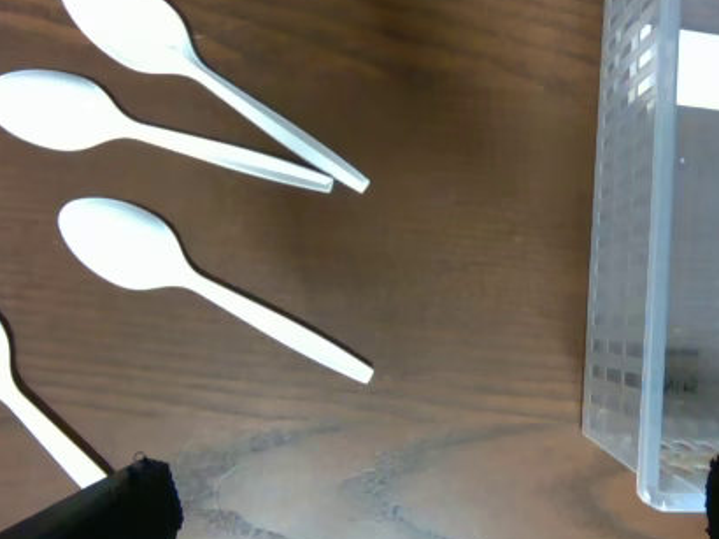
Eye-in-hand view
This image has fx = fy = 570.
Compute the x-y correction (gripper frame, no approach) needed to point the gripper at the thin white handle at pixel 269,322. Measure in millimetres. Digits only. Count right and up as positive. [-83, -66]
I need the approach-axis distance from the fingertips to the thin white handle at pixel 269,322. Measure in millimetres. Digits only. 176
